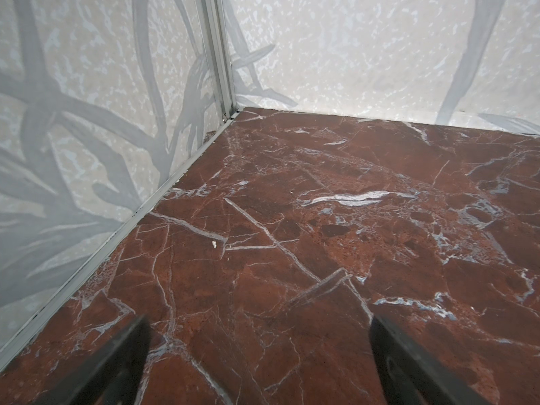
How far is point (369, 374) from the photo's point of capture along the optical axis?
151 millimetres

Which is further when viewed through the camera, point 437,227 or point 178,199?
point 178,199

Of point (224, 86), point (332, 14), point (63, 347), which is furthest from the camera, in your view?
point (224, 86)

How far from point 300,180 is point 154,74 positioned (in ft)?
0.833

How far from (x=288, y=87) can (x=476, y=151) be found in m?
0.300

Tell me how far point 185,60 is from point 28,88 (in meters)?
0.225

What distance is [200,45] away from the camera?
0.392 m

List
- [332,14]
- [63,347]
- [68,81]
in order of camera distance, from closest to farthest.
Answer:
[63,347] → [68,81] → [332,14]

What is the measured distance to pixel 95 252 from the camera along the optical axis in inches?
11.20

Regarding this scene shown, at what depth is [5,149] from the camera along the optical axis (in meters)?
0.192

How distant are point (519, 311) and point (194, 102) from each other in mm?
466

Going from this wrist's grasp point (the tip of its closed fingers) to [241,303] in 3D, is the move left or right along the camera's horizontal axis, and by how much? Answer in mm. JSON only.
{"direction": "left", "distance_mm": 19}

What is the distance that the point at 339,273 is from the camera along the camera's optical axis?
0.655 ft

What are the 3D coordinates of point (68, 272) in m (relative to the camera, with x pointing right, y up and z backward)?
(-0.239, -0.078, -0.259)

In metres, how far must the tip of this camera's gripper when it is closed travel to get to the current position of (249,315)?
0.091

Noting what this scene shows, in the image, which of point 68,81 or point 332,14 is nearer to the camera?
point 68,81

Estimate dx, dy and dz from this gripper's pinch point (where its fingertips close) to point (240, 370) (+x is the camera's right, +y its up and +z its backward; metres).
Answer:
(-0.016, -0.057, -0.060)

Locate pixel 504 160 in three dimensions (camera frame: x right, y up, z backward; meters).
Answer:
(0.284, 0.048, -0.289)

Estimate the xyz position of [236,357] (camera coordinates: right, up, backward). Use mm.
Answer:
(-24, -102, -160)

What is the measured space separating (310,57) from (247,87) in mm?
134

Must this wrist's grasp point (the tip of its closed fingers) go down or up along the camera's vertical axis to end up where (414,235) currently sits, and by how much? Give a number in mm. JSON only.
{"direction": "up", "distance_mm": 21}

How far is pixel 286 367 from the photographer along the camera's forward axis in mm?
155

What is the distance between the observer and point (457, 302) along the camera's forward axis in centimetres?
18.0

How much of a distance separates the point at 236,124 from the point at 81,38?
0.218m

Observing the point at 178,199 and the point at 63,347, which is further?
the point at 178,199

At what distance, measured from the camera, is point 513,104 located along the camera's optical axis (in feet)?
1.121

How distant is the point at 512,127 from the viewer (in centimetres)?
35.8
